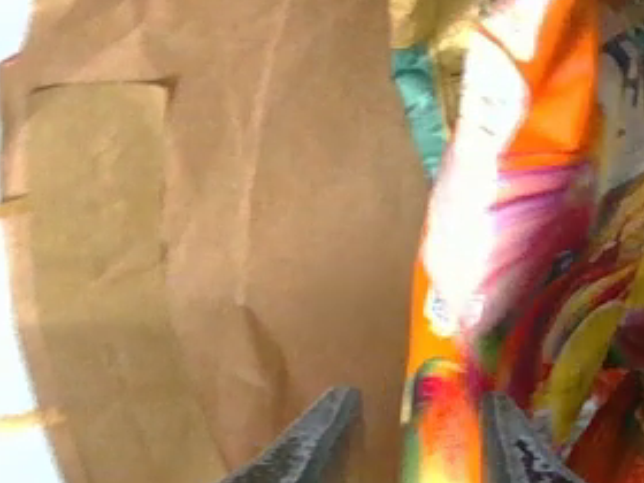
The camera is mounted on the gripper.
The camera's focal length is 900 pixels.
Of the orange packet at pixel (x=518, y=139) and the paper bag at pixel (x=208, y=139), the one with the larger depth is the paper bag.
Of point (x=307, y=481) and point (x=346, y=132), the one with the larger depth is point (x=346, y=132).
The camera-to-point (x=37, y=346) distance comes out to 291 millimeters.
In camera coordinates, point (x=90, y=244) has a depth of 296 millimeters.
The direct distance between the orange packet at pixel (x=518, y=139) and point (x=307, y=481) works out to 57 millimeters.
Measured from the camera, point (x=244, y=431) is 292 millimeters away.
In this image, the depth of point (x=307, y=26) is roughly 292 millimeters.
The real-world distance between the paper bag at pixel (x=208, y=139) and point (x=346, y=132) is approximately 50 millimeters.
